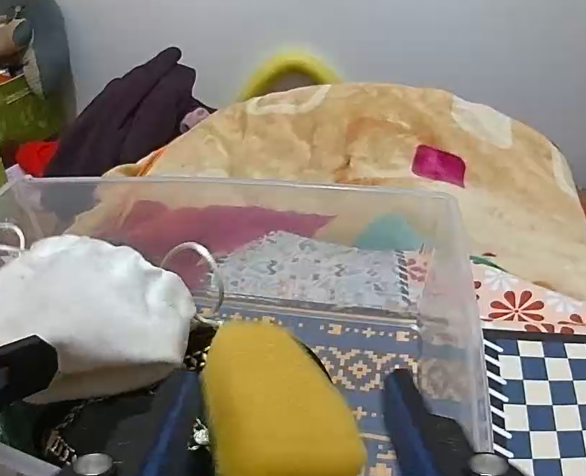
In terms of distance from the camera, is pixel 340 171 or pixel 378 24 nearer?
pixel 340 171

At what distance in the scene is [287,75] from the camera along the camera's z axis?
4.744 ft

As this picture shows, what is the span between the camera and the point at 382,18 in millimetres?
1303

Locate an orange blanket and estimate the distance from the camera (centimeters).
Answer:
[370, 143], 67.8 centimeters

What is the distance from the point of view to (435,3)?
1235mm

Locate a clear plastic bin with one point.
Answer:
[463, 315]

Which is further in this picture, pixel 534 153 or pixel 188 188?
pixel 534 153

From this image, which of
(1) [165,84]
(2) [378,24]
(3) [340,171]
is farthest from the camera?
(2) [378,24]

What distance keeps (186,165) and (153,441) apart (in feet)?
2.149

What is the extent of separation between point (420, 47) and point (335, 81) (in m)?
0.316

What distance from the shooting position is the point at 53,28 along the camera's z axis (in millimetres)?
1367

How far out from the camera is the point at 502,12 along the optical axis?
119.5cm

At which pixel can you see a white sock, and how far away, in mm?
(71, 315), 143 mm

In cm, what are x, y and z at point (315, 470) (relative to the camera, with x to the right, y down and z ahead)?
(0.6, 6.3, 10.8)

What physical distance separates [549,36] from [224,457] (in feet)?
5.205

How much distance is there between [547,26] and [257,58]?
1.009 m

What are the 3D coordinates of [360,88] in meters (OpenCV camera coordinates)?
(0.118, -0.265, 0.743)

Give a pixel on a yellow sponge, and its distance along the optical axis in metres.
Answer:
(278, 413), 0.118 metres

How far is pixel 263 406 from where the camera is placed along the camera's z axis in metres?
0.120

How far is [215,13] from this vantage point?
4.528 ft

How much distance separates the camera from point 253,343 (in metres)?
0.143
